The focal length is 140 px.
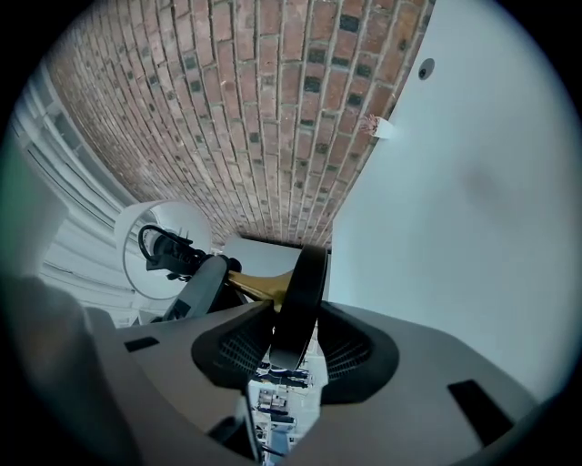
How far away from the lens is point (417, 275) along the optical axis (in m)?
0.19

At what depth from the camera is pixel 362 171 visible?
45.1cm

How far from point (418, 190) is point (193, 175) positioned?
88.8 centimetres

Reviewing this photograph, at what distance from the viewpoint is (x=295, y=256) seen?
1055 mm

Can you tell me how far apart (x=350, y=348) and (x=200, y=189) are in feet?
3.01

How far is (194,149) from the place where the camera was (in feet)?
1.52

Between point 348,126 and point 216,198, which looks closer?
point 348,126

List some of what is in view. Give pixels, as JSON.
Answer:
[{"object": "shade", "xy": [173, 223]}]

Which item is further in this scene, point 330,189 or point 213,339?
point 330,189

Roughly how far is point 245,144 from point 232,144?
57mm

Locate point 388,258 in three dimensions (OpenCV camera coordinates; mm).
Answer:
(220, 60, 275)

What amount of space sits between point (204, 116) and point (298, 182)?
44.5 centimetres

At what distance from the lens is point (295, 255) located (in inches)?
41.62

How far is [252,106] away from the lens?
1.039 ft

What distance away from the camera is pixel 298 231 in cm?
97.6

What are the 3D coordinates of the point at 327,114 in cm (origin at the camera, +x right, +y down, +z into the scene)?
(9.9, -33.7, 31.4)

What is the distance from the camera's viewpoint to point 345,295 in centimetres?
45.7

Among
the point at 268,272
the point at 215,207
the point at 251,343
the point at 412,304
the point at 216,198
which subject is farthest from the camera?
the point at 268,272
